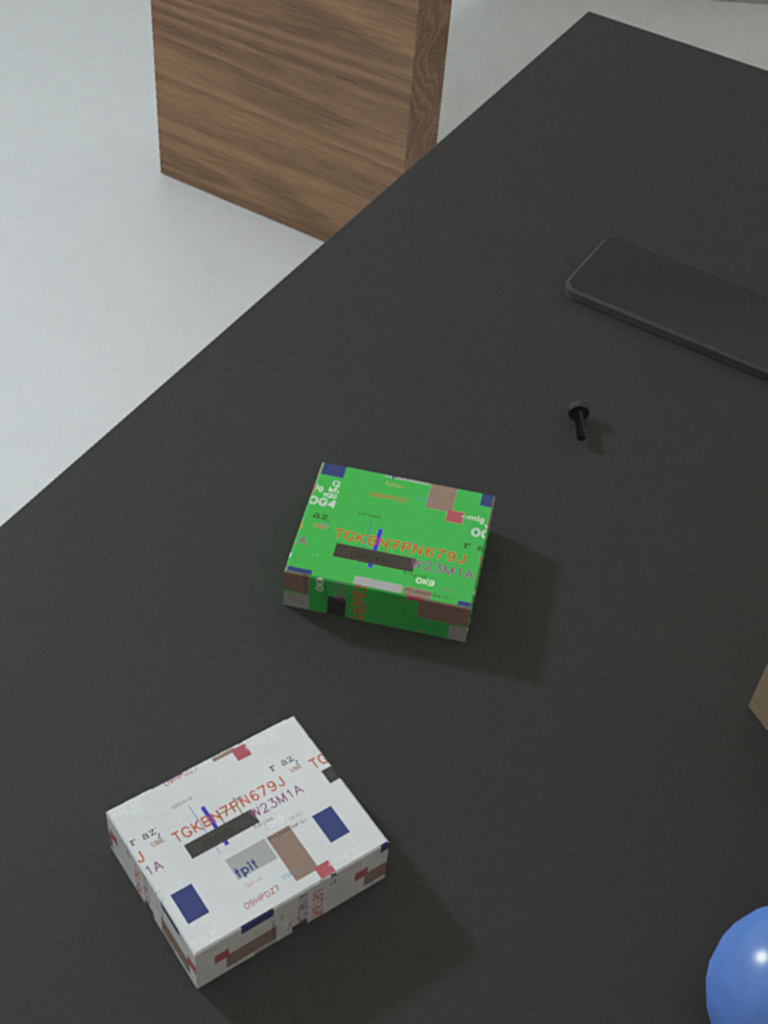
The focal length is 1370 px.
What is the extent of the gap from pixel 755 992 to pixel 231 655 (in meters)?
0.273

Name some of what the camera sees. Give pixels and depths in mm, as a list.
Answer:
- bolt (579, 416): 753 mm

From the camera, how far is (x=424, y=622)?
644mm

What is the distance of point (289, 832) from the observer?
54.0cm

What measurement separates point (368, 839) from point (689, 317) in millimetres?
419

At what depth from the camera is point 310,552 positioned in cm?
64.8

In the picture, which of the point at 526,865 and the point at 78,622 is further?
the point at 78,622

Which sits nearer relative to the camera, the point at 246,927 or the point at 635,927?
the point at 246,927

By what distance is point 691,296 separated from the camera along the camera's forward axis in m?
0.836

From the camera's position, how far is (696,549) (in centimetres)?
70.1

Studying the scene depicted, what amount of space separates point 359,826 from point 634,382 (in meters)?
0.351

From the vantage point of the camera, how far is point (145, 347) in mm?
2027

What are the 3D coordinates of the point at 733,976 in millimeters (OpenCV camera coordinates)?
(125, 166, 489)

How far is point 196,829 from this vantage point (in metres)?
0.539

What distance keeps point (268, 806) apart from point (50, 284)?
66.98 inches

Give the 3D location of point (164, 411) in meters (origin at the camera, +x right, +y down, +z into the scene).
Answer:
(-0.120, -0.055, 0.746)

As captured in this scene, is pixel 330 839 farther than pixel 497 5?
No

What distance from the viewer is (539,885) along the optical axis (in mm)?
564
